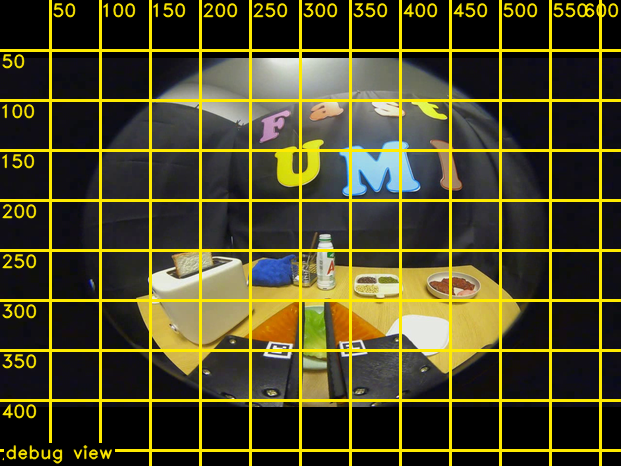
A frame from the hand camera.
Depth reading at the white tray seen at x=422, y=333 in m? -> 0.203 m
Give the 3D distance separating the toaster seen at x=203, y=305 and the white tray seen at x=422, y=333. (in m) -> 0.422 m
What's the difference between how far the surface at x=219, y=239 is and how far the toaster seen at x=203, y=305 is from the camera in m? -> 0.824 m
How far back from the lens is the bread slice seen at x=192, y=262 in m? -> 0.260 m
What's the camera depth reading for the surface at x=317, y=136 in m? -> 0.725 m
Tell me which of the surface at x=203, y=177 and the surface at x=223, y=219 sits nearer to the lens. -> The surface at x=203, y=177
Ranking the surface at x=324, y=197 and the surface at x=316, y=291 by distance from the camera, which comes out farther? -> The surface at x=324, y=197
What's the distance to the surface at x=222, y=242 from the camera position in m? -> 1.061 m
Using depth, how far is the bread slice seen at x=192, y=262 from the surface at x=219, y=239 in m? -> 0.901 m
